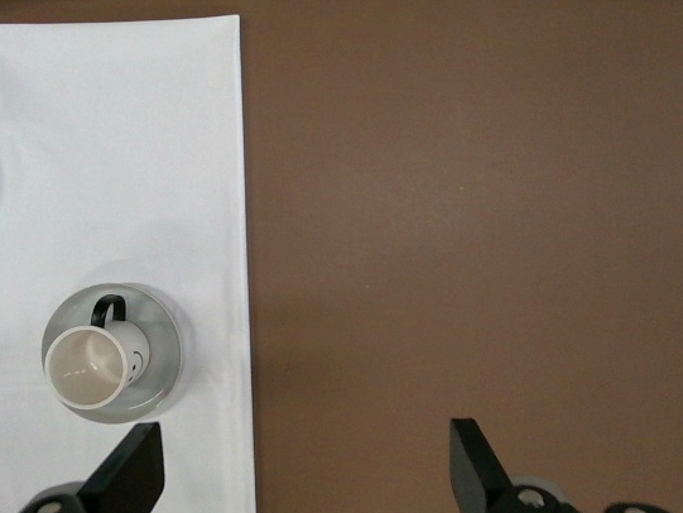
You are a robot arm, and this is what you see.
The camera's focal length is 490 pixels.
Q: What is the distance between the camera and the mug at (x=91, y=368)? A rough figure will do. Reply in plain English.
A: About 0.61 m.
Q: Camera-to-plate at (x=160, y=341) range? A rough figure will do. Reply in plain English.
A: That's 0.64 m.
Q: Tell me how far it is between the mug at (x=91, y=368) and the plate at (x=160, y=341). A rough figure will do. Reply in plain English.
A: About 0.09 m.
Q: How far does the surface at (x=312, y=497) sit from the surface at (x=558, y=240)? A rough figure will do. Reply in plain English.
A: Close to 0.47 m.
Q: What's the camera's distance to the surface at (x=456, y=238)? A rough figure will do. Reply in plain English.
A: Close to 0.64 m.
